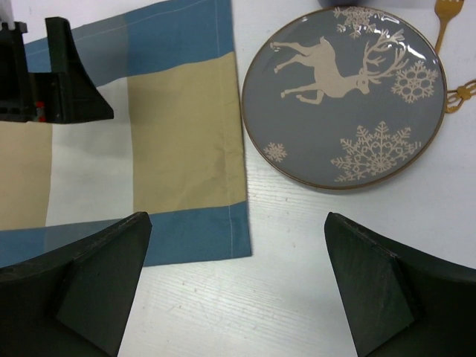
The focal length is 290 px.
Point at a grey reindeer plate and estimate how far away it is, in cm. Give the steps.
Position in the image: (344, 89)
Edge pixels: (254, 142), (434, 52)
Size in pixels = √((434 - 254)² + (142 - 52)²) = 201 px
True size ≈ 21.0 cm
Depth = focal length · true size / size in pixels = 290 · 21.0 / 201 = 30.3 cm
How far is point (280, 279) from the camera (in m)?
0.319
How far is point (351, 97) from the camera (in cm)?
32.8
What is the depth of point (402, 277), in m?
0.078
